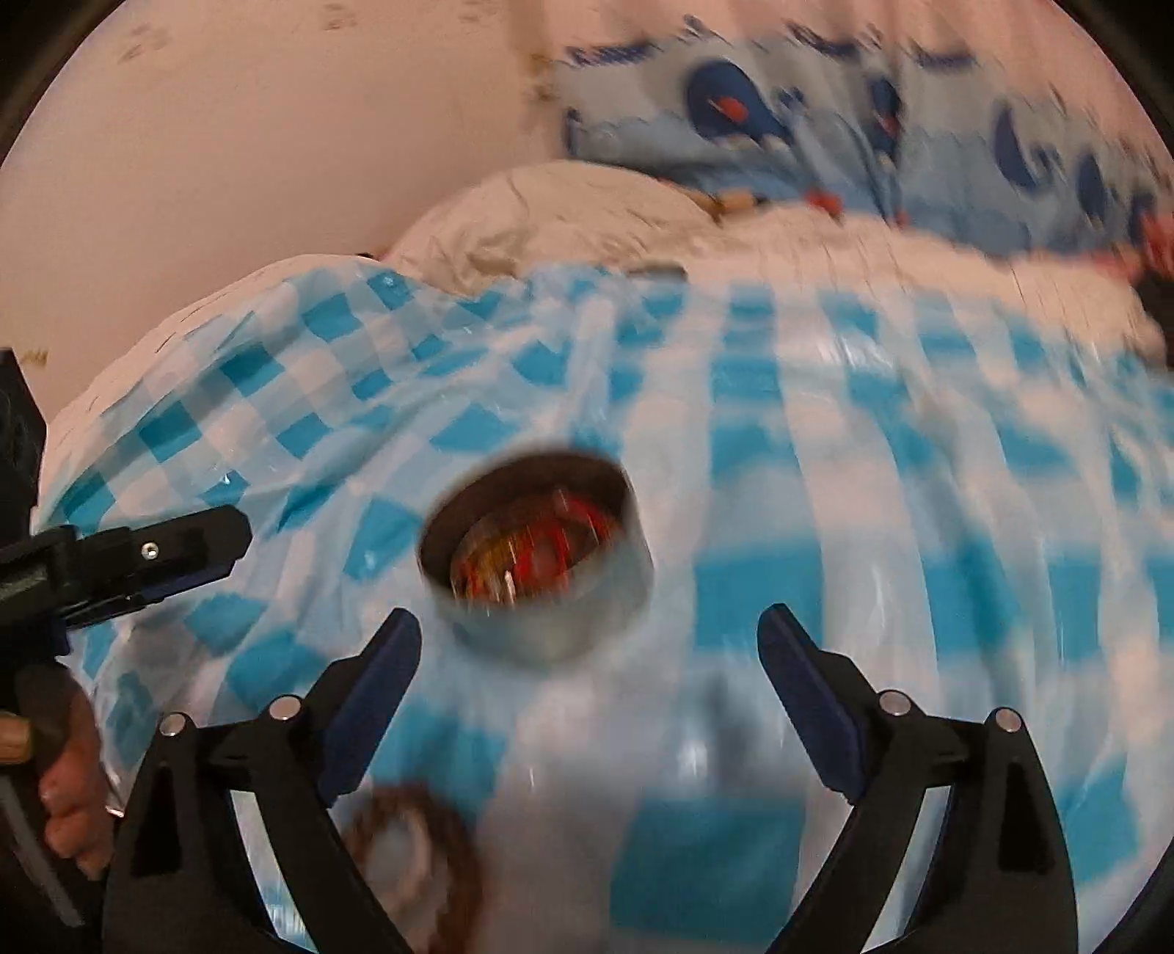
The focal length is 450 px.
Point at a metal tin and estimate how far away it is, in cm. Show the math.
Position in the image: (605, 591)
Opposite edges: (438, 606), (637, 514)
Apparent size = √((637 - 438)² + (606 - 514)²) = 219 px
True size ≈ 8.7 cm
Depth = focal length × true size / apparent size = 450 × 8.7 / 219 = 17.9 cm
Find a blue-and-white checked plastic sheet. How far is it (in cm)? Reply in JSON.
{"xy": [952, 488], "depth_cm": 17.0}
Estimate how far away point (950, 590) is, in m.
0.142
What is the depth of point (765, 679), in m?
0.147
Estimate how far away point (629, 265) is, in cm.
68.5
